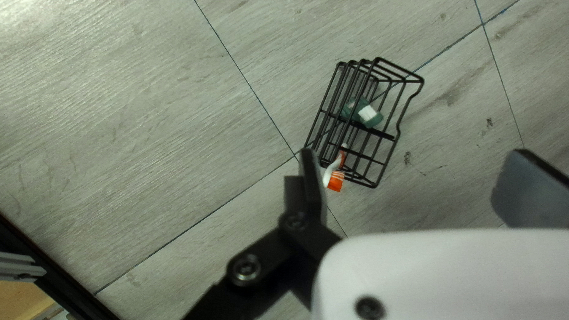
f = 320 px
The depth at the spot at pixel (59, 302) is 36.9 cm.
The depth at the spot at pixel (261, 186) is 41.0 cm.
The depth at the spot at pixel (117, 117) is 35.2 cm.
The depth at the spot at pixel (155, 260) is 40.3 cm.
The depth at the spot at pixel (263, 30) is 36.4 cm.
The depth at the spot at pixel (152, 45) is 34.2 cm.
The camera sees the spot at pixel (121, 142) at a depth of 36.0 cm.
